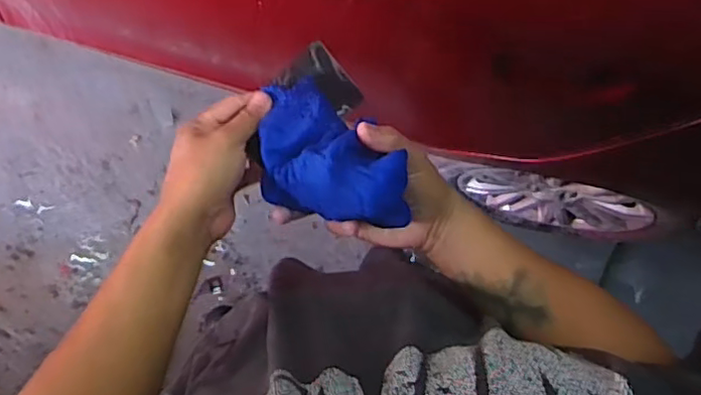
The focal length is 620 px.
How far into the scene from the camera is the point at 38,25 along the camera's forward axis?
3.423ft

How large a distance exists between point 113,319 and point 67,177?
44.84 inches

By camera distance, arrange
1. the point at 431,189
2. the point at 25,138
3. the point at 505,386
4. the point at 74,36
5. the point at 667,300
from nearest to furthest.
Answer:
1. the point at 505,386
2. the point at 431,189
3. the point at 74,36
4. the point at 25,138
5. the point at 667,300

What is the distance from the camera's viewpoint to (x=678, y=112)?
2.618ft

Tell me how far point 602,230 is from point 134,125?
1.154 meters

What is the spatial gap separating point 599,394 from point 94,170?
138.4 cm

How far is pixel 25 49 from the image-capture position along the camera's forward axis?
1.486 metres

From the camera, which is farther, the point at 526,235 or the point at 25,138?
the point at 526,235

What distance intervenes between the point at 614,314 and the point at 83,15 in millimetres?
852

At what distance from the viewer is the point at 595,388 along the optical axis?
1.064ft

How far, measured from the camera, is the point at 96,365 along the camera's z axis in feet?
1.480

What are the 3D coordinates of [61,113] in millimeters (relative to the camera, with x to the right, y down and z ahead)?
(-691, -201, 1484)

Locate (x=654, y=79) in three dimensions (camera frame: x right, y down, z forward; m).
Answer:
(0.376, -0.146, 0.767)

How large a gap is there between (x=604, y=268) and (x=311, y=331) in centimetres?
144.3

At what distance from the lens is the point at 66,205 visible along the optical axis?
4.840ft

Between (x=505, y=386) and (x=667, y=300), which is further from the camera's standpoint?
(x=667, y=300)

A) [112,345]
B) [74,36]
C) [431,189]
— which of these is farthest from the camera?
[74,36]

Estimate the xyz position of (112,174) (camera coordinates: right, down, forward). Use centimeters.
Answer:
(-56.8, -5.4, 147.9)

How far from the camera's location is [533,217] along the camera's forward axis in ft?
5.173

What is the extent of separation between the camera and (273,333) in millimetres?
442

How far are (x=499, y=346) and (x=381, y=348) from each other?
3.31 inches

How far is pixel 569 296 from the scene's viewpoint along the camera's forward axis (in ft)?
1.740

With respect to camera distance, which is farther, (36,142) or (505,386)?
(36,142)
